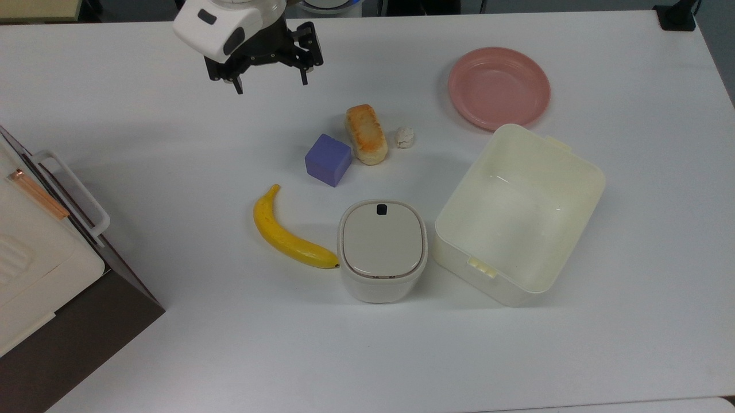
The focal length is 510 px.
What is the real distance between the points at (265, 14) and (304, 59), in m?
0.149
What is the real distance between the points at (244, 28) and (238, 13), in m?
0.019
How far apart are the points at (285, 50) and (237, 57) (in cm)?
6.2
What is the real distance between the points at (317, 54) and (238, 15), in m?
0.162
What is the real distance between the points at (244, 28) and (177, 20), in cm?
7.0
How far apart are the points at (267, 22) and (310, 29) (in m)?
0.099
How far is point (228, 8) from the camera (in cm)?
52.5
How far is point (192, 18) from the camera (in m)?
0.532
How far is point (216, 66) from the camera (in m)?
0.659
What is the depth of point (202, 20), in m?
0.530
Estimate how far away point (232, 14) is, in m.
0.525
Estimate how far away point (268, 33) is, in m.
0.586
